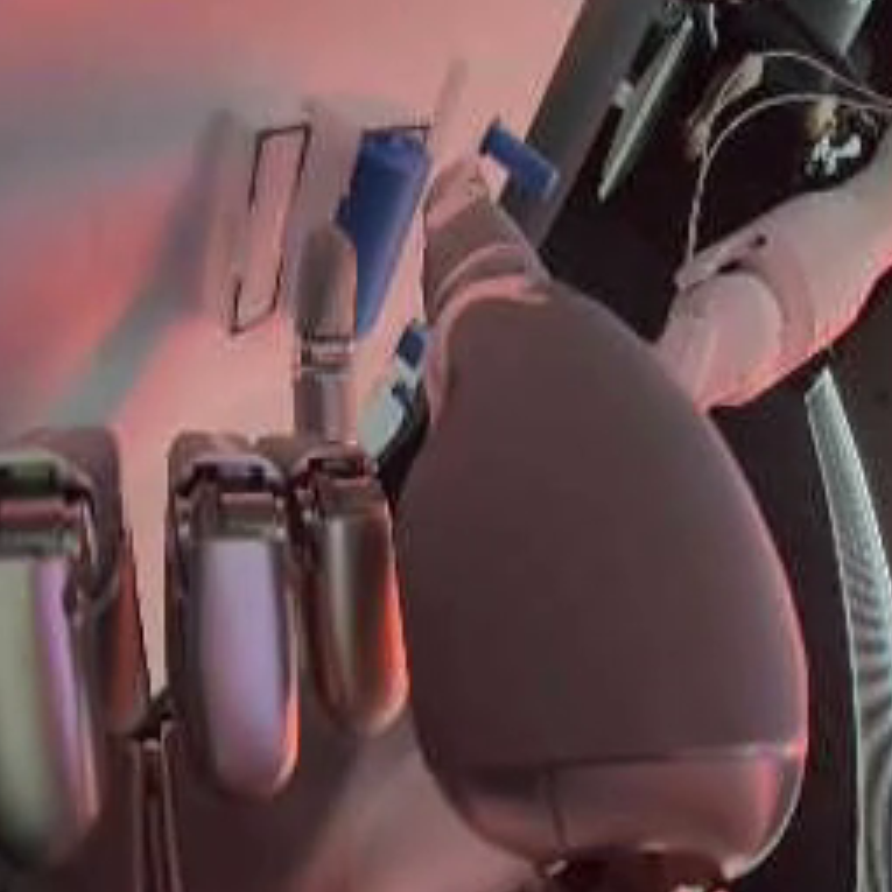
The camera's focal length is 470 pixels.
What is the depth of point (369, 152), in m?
0.129
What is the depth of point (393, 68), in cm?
15.0
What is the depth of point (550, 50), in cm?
26.7
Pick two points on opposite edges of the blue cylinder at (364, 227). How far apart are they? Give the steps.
Actual span ≈ 2.2 cm
Endpoints: (338, 219), (404, 241)
Span in the image = √((404 − 338)² + (241 − 219)²) = 70 px
